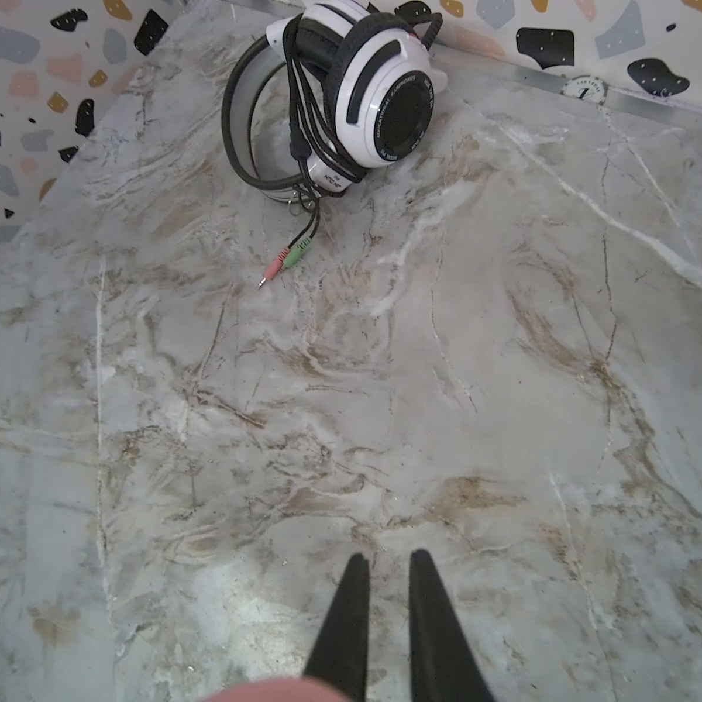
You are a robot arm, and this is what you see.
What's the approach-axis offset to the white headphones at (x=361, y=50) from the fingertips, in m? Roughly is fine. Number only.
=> 0.29
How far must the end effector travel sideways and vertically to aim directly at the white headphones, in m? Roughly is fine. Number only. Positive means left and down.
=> (0.02, -0.14)
